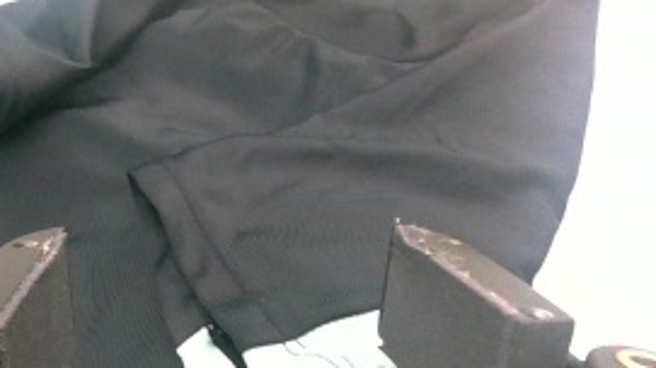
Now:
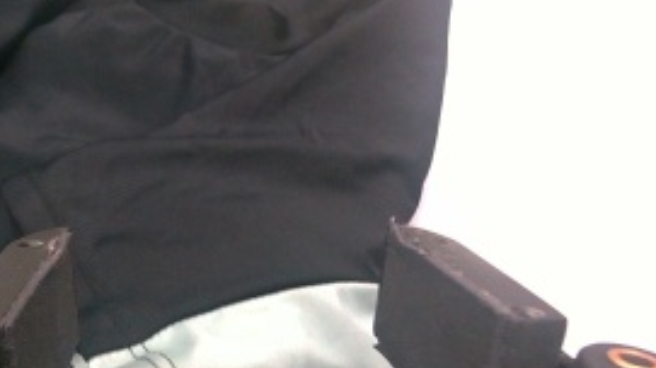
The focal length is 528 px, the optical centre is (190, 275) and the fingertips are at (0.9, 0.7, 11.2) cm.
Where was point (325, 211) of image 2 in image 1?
[466, 222]
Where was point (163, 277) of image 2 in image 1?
[307, 275]
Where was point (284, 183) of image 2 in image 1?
[424, 190]
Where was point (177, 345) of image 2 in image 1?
[338, 343]
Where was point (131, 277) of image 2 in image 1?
[274, 273]
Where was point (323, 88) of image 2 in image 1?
[461, 98]
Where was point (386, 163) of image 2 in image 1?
[529, 177]
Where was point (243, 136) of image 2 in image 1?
[378, 141]
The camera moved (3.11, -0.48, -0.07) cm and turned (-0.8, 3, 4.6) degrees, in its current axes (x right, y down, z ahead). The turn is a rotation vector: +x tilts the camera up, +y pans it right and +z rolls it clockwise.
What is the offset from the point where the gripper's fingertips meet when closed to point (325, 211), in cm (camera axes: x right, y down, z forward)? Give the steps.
Same point in image 1: (466, 222)
Lens distortion: small
Corrected for the turn = (466, 222) rotated by (0.8, -3, -4.6) degrees = (427, 196)
Parallax in x = 427 - 325 = 102 px
Pixels from centre = 427 - 190 = 237 px
Depth = (focal length × move right - pixels from centre × move ahead) / parallax = (528 × 3.11 - 237 × (-0.07)) / 102 = (1642.08 - (-16.59)) / 102 = 1658.67 / 102 = 16.3 cm
Right of the camera = (x - centre x) × depth / focal length = (325 - 190) × 16.3 / 528 = 4.2 cm
Down from the camera = (y - centre y) × depth / focal length = (211 - 275) × 16.3 / 528 = -2.0 cm
Offset = (right, down, depth) - fingertips = (4.2, -2.0, 16.3) - (0.9, 0.7, 11.2) = (3.3, -2.7, 5.1) cm
Between the fingers? no
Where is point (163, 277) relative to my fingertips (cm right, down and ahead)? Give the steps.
Same point in image 1: (307, 275)
Lens distortion: small
Corrected for the turn = (307, 275) rotated by (0.8, -3, -4.6) degrees = (278, 259)
Parallax in x = 278 - 163 = 115 px
Pixels from centre = 278 - 190 = 88 px
Depth = (focal length × move right - pixels from centre × move ahead) / parallax = (528 × 3.11 - 88 × (-0.07)) / 115 = (1642.08 - (-6.16)) / 115 = 1648.24 / 115 = 14.3 cm
Right of the camera = (x - centre x) × depth / focal length = (163 - 190) × 14.3 / 528 = -0.7 cm
Down from the camera = (y - centre y) × depth / focal length = (277 - 275) × 14.3 / 528 = 0.1 cm
Offset = (right, down, depth) - fingertips = (-0.7, 0.1, 14.3) - (0.9, 0.7, 11.2) = (-1.6, -0.6, 3.1) cm
Between the fingers? no
